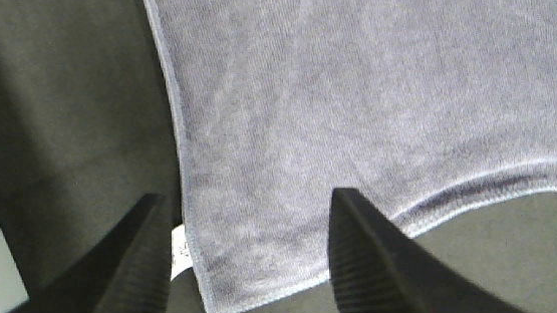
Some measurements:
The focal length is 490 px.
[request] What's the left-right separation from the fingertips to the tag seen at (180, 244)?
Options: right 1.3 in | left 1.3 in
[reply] left 1.3 in
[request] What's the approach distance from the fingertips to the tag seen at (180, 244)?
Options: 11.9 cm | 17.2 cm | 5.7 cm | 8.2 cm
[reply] 11.9 cm
